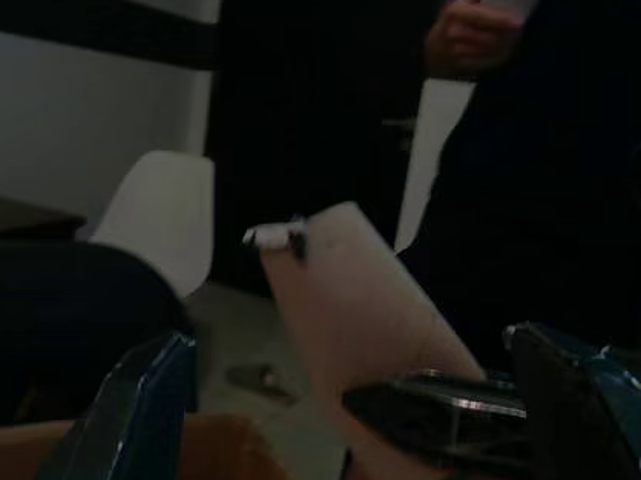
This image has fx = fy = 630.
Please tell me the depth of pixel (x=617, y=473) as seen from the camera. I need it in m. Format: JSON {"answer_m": 0.077}
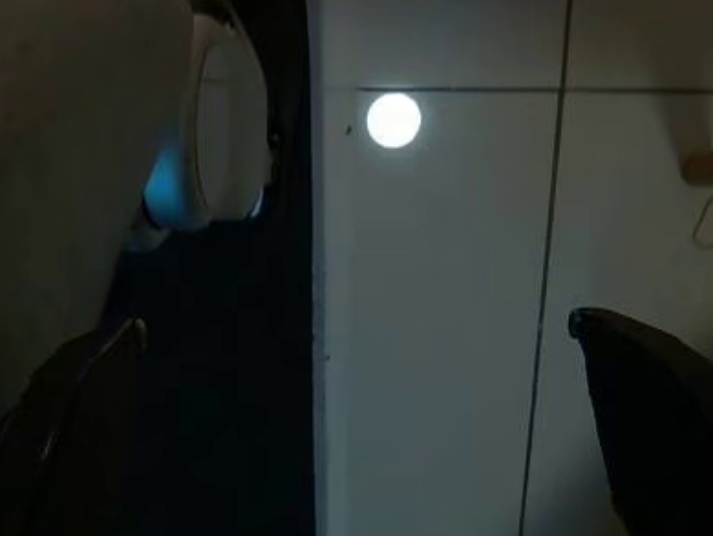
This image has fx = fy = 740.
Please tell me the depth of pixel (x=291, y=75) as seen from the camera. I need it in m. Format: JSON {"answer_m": 0.588}
